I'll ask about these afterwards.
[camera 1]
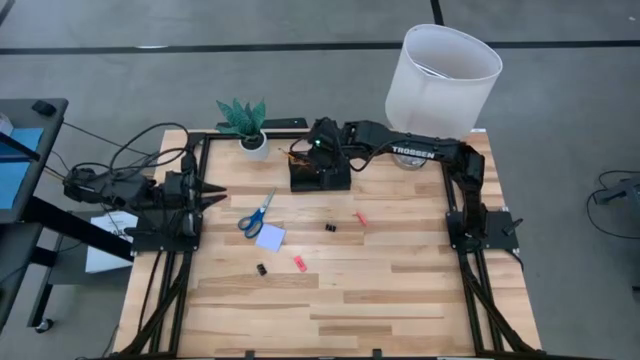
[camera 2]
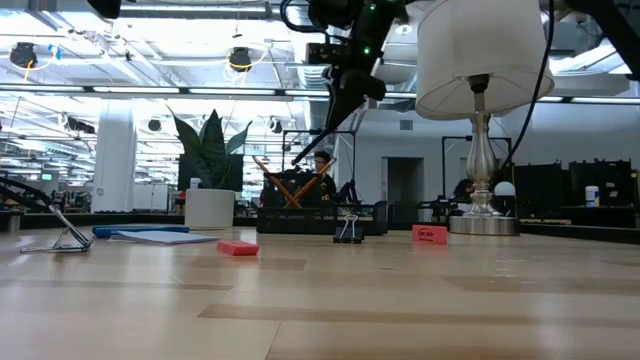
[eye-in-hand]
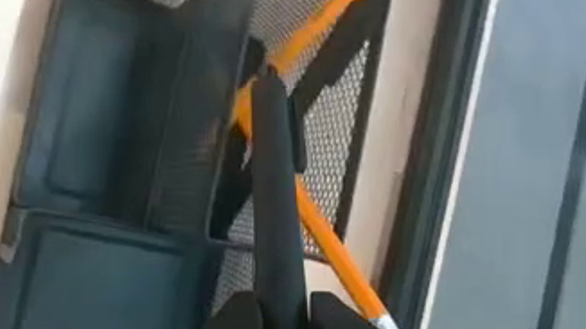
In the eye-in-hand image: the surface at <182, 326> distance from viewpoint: 28 cm
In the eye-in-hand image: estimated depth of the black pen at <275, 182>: 12 cm
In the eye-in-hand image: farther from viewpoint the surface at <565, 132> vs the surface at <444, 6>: the surface at <565, 132>
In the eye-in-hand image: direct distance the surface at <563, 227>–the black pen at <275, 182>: 187 cm
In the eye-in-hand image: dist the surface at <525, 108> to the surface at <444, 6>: 145 cm
